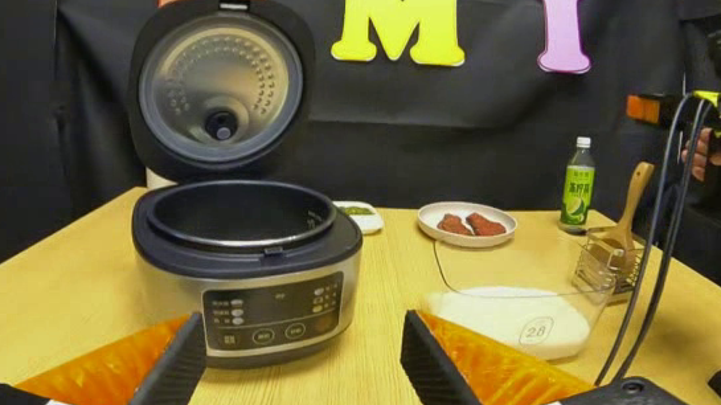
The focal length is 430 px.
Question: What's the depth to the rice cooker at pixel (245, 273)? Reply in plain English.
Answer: 13 inches.

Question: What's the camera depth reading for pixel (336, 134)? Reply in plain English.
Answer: 42 inches or so.

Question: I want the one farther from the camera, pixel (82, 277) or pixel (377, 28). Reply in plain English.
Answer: Pixel (377, 28), I'd say.

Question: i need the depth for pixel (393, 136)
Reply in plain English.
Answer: 42 inches or so.

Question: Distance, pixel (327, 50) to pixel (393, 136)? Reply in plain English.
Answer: Best guess: 12 inches.

